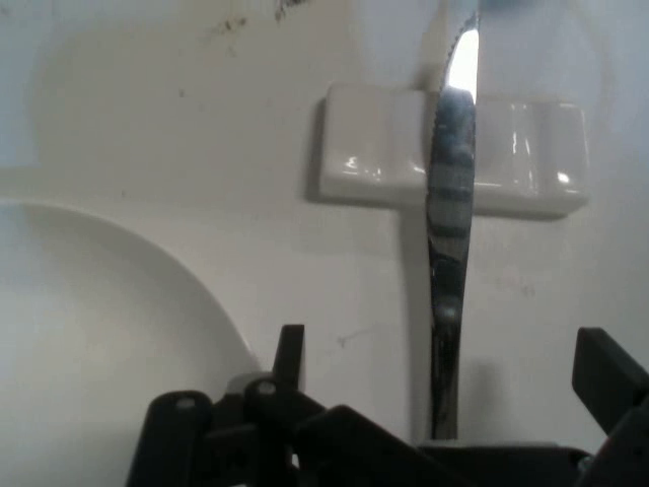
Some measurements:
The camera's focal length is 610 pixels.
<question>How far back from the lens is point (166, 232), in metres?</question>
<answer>0.241 metres</answer>
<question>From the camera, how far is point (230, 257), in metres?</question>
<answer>0.241 metres</answer>
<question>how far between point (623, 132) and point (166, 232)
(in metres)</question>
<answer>0.195 metres</answer>
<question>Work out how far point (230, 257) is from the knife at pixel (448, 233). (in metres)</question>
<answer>0.086 metres</answer>
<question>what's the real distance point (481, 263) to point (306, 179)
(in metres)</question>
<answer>0.078 metres</answer>
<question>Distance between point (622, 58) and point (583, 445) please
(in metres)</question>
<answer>0.165 metres</answer>
